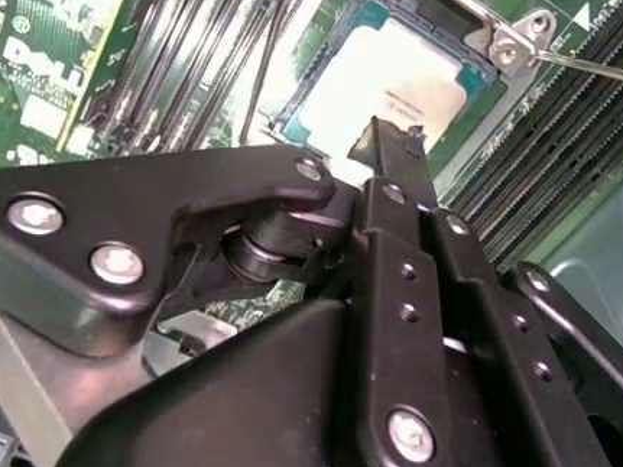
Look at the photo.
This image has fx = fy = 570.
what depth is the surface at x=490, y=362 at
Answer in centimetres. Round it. Somewhere near 9 centimetres.
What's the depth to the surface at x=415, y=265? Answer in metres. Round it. Depth: 0.10 metres.
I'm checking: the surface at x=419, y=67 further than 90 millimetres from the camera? yep
